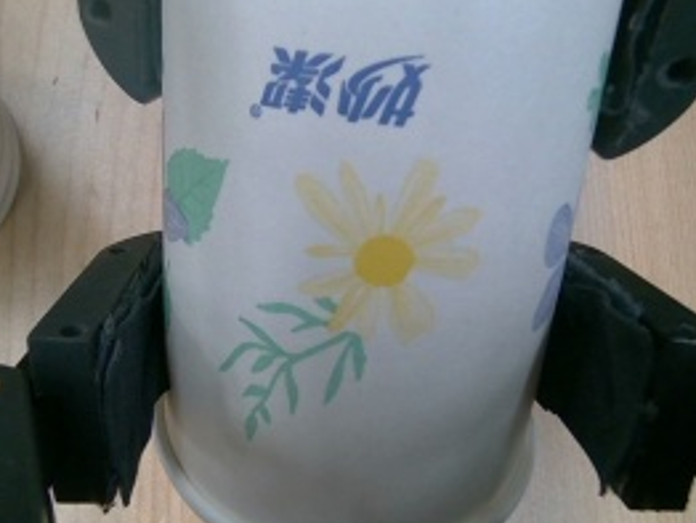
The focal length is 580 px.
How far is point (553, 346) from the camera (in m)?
0.083
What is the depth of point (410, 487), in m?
0.067
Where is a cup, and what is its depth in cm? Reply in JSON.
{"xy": [386, 73], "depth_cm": 5.0}
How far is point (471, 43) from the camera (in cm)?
4.9
